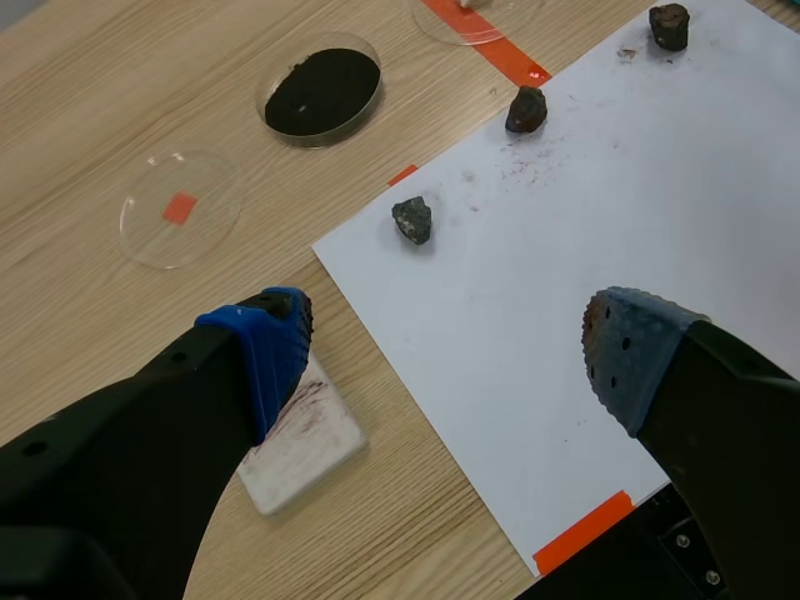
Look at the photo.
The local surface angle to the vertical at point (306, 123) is 87°.
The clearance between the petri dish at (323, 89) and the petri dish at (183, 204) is 3.4 centimetres.
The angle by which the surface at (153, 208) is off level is 0°.
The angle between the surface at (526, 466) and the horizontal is 1°.
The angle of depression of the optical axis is 65°.
